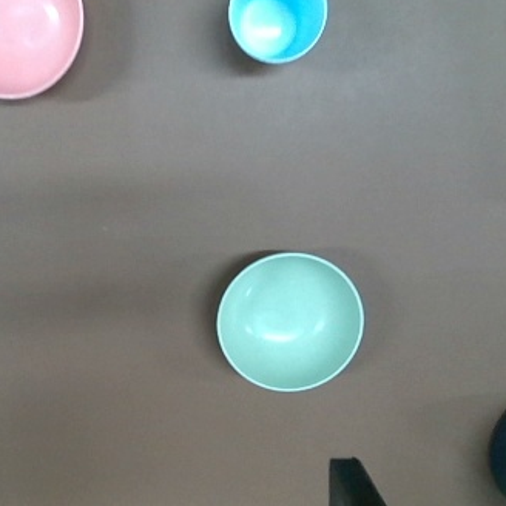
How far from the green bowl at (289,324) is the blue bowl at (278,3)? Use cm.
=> 30.1
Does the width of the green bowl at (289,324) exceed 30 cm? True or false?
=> False.
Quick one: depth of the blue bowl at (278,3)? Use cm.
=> 53.2
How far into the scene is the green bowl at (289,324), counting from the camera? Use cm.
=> 59.2
